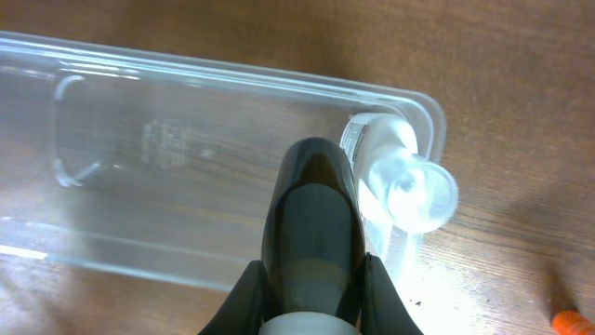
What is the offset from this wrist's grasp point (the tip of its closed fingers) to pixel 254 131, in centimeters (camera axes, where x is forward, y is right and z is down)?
(17.5, -3.6, -6.6)

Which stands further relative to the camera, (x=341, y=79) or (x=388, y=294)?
(x=341, y=79)

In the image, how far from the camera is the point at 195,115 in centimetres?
27.0

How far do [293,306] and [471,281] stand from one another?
28.2cm

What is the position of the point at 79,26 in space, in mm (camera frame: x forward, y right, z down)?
(262, -189, -123)

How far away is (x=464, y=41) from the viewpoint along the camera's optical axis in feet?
0.810

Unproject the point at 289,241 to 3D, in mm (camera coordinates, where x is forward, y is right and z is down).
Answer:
(83, -1, 21)

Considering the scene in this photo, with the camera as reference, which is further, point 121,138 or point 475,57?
point 121,138

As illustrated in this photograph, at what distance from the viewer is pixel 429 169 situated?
0.406 ft

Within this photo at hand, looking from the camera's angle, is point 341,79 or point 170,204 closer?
point 341,79

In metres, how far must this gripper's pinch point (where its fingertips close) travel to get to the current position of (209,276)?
0.232

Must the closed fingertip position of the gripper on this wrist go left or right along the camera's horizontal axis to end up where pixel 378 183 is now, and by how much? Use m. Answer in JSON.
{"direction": "right", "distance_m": 0.040}

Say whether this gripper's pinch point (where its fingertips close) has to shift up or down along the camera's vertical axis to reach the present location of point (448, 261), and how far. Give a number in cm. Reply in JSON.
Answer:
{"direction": "down", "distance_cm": 5.5}

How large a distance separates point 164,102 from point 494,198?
0.308 metres

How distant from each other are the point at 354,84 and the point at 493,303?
246mm

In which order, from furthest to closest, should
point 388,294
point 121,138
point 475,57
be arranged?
point 121,138, point 475,57, point 388,294

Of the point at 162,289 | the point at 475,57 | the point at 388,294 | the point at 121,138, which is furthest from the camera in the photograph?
the point at 162,289

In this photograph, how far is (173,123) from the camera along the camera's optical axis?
0.892 feet

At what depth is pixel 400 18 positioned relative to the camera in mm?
246

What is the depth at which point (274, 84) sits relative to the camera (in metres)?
0.261

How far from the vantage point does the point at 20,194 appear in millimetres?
293

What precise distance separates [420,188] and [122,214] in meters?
0.277

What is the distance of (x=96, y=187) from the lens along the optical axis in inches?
11.30

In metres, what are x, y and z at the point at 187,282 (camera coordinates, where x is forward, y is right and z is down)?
(0.300, -0.107, 0.116)

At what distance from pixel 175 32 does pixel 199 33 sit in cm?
2.1

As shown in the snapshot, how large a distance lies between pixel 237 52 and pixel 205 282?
22.0cm

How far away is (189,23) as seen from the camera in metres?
0.256
